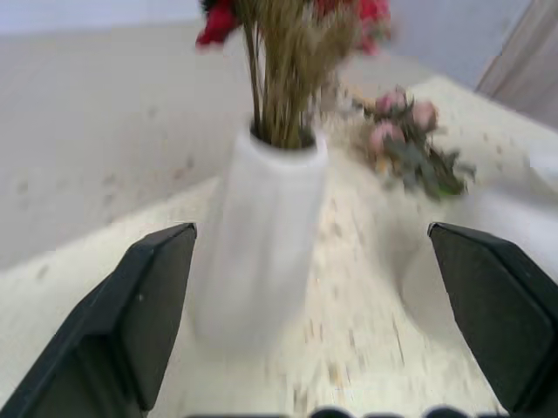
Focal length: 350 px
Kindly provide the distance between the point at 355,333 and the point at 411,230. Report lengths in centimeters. 14 centimeters
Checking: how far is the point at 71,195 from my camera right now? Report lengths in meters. 0.29 meters
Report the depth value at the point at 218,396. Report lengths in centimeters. 20 centimeters
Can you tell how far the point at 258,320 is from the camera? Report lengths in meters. 0.18 meters
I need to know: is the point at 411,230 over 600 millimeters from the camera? No
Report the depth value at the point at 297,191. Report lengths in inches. 6 inches
